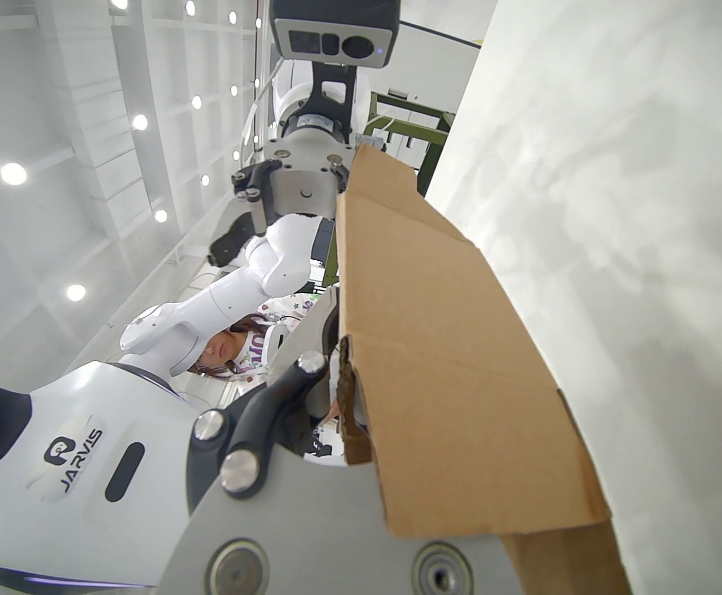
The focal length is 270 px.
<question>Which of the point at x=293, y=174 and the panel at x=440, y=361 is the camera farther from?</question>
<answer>point at x=293, y=174</answer>
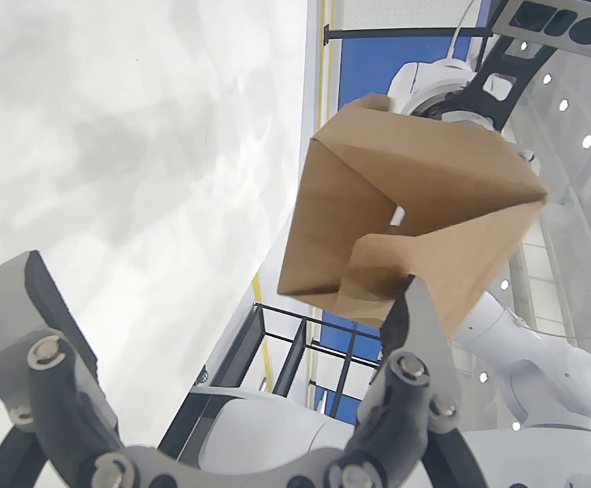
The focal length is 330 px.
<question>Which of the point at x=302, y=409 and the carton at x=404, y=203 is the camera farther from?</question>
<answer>point at x=302, y=409</answer>
